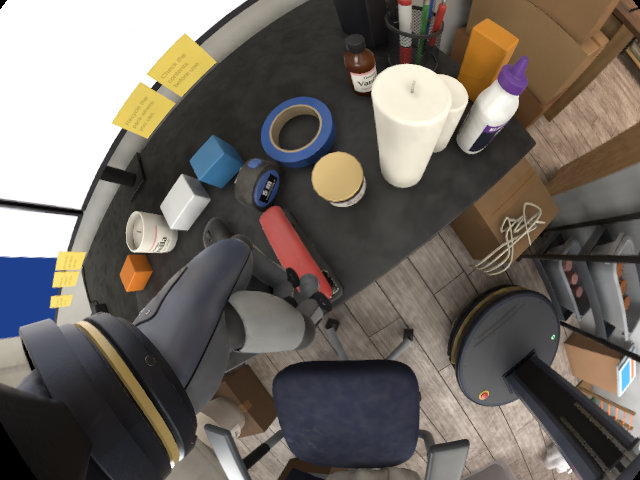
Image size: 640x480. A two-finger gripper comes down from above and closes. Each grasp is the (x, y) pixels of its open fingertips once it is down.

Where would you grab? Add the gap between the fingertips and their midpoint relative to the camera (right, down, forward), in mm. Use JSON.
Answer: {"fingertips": [[328, 214], [342, 151]], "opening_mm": 89, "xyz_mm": [21, -76, 308]}

